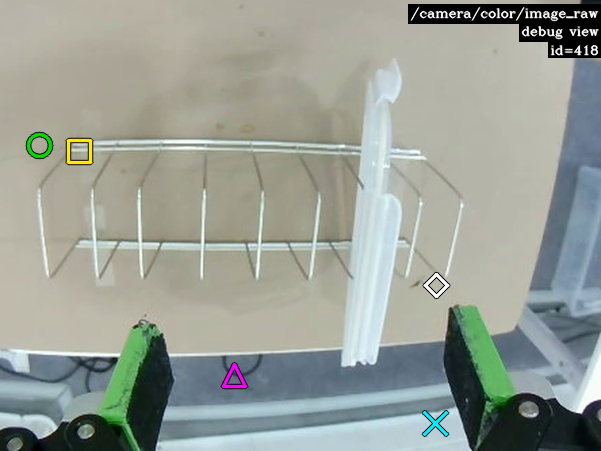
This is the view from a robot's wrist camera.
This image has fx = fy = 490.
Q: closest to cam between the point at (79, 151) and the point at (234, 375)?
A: The point at (79, 151) is nearer.
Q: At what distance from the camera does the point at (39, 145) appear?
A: The camera is 0.379 metres from the point at (39, 145).
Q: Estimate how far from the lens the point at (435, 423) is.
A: It's 1.739 metres away.
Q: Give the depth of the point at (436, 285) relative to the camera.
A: 0.466 metres.
